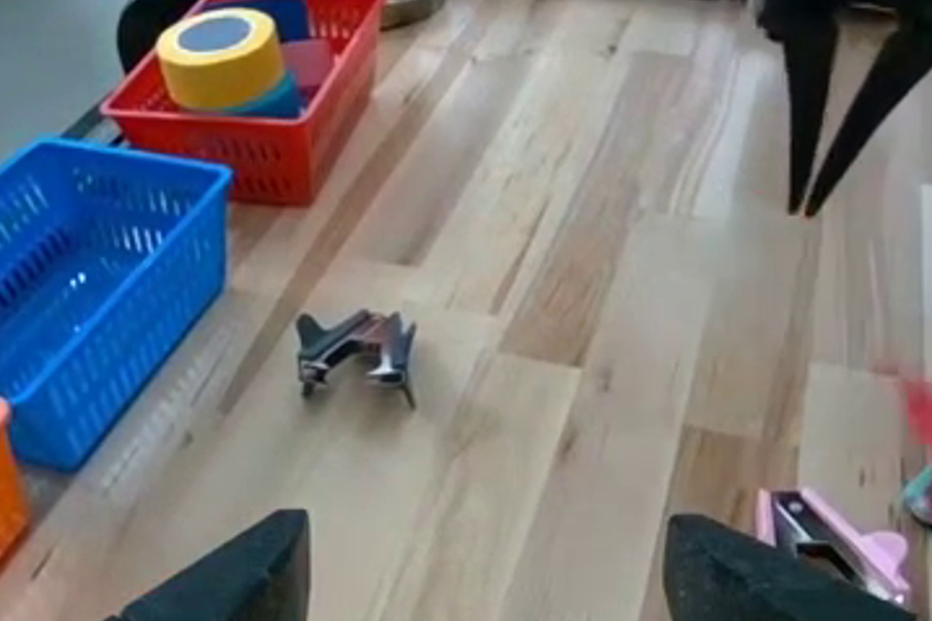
What's the forward offset of the yellow tape roll at (x=216, y=48) from the fingertips along the tool axis? (in cm)
Answer:
~35.5 cm.
What planar nudge makes the fingers point straight at the red basket at (x=273, y=152)? (in cm)
Answer:
8.3 cm left, 3.9 cm up.
how far forward must the claw go to be level with the red basket at (x=273, y=152)
(in cm)
Answer:
~34.5 cm.
